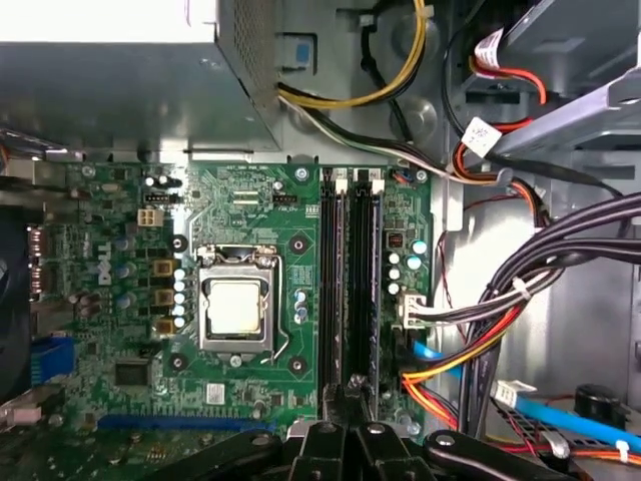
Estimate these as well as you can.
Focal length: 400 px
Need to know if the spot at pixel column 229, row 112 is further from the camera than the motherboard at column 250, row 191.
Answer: no
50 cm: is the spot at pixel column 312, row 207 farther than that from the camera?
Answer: no
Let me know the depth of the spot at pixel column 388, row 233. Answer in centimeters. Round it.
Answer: about 24 cm
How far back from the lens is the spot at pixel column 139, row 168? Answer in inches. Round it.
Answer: about 10 in
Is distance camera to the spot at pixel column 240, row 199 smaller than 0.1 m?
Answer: no
